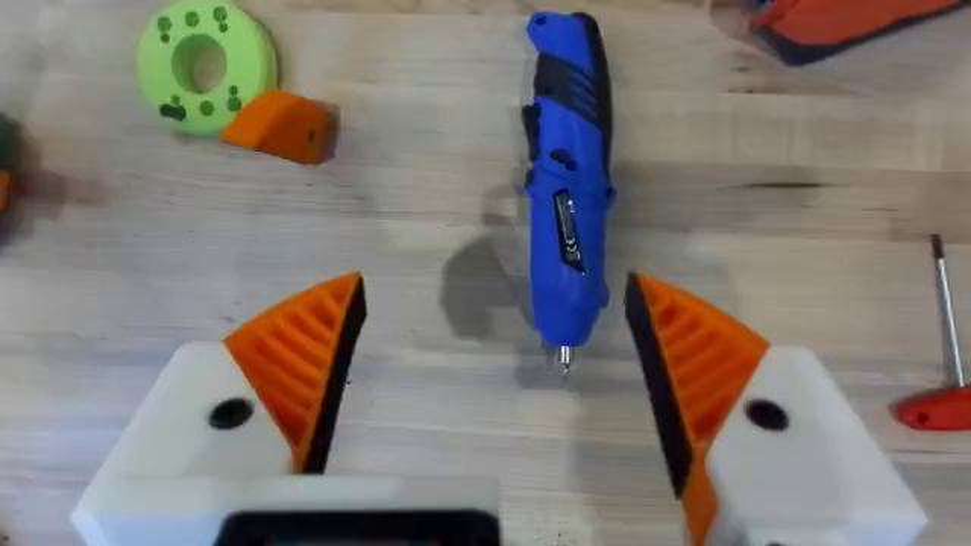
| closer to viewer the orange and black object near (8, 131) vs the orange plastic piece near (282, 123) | the orange plastic piece |
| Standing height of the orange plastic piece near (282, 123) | 8.5 cm |
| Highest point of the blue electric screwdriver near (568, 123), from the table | 4.4 cm |
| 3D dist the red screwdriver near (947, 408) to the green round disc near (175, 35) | 54.9 cm |
